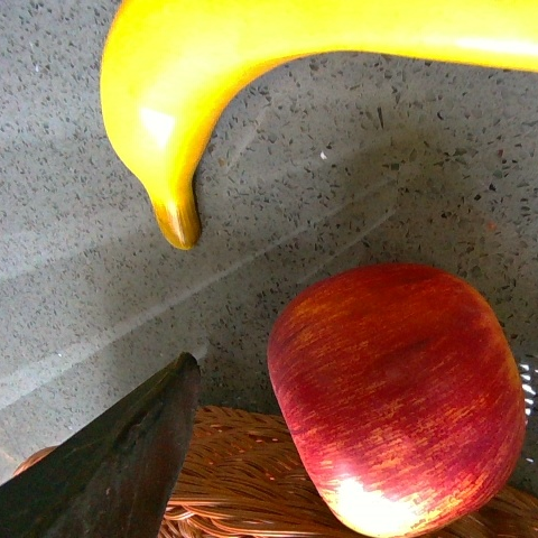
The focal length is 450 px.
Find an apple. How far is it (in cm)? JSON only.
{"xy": [395, 376], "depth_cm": 10.3}
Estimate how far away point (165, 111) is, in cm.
14.4
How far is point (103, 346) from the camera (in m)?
0.27
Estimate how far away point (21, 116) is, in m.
0.23
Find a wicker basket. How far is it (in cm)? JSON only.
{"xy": [244, 487], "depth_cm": 13.9}
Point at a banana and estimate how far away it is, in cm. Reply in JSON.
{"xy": [181, 56], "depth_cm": 12.6}
